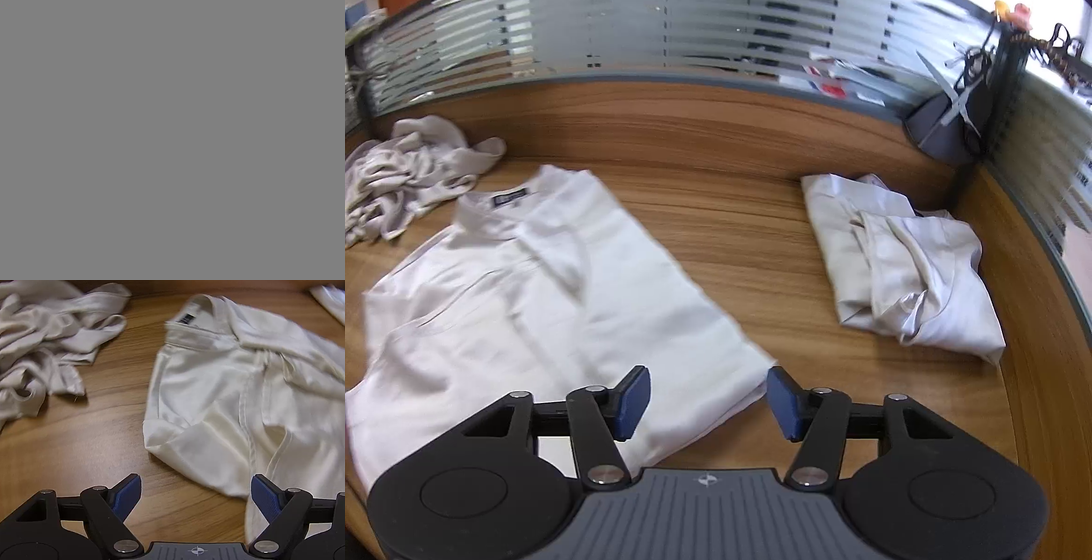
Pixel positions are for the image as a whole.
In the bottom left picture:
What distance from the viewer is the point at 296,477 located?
244 mm

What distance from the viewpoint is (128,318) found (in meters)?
0.407

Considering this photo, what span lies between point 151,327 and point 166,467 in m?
0.252

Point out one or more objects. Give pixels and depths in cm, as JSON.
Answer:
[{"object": "wooden desk", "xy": [88, 440], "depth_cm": 27.9}, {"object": "cream satin shirt", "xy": [264, 395], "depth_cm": 30.8}]

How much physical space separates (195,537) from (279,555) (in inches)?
7.65

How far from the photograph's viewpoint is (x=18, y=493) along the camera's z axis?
23.7cm

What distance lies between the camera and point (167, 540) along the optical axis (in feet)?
0.740

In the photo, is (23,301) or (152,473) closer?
(152,473)

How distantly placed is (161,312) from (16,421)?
1.037 ft

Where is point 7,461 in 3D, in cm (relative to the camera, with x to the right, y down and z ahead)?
(-21.8, 5.4, 25.6)

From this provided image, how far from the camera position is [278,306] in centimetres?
46.8

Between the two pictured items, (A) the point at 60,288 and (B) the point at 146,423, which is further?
(A) the point at 60,288

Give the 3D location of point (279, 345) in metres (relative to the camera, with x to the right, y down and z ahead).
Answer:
(0.178, -0.127, 0.359)

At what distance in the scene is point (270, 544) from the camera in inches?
2.30

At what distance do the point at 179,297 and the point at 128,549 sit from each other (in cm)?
49.0

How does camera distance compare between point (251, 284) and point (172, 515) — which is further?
point (251, 284)

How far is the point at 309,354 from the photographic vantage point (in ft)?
1.149

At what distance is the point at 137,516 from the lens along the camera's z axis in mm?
237
